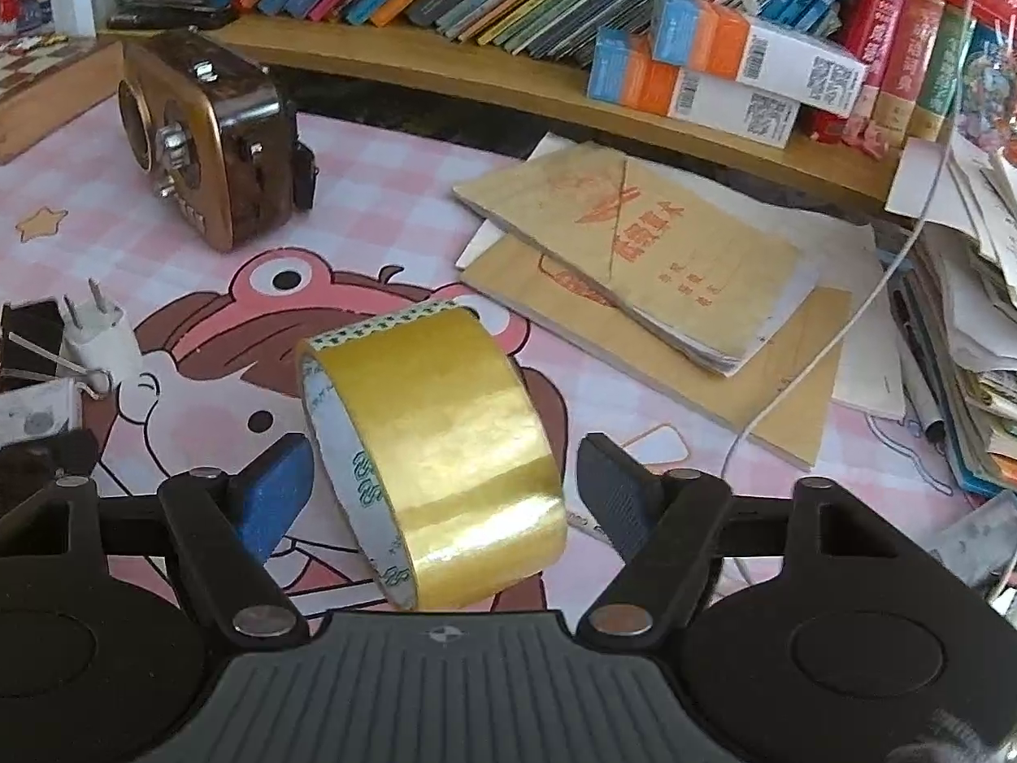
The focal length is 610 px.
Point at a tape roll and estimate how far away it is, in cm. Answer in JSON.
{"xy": [425, 425], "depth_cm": 13.8}
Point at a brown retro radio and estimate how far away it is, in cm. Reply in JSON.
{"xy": [209, 124], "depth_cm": 24.4}
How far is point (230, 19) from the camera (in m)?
0.472
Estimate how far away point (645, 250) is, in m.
0.311
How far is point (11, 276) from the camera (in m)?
0.273
